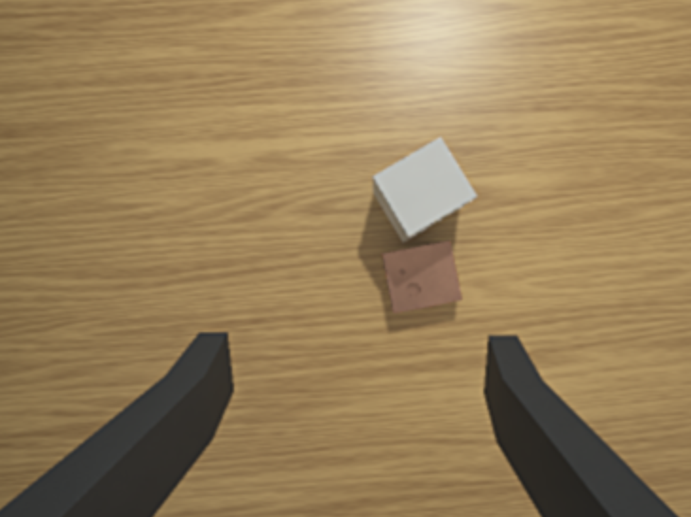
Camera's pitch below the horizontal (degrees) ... 86 deg
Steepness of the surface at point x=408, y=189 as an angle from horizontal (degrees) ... 0 deg
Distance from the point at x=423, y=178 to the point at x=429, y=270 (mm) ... 95 millimetres
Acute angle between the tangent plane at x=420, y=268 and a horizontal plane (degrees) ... 0 deg
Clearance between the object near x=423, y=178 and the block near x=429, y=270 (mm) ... 7 millimetres
